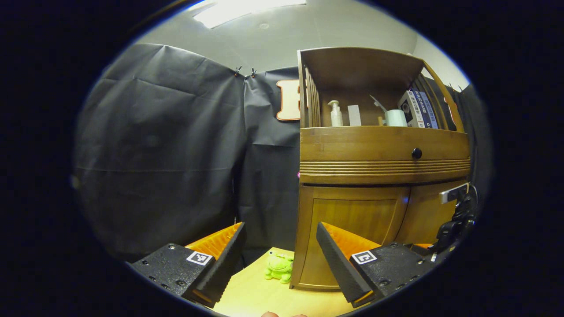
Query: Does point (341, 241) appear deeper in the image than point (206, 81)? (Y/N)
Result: N
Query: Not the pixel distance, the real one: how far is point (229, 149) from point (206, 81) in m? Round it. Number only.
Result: 0.42
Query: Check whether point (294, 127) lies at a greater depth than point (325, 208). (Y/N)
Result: Y
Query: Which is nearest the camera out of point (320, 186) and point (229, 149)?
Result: point (320, 186)
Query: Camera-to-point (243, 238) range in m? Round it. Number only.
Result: 0.12
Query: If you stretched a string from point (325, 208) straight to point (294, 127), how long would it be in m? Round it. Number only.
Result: 0.52
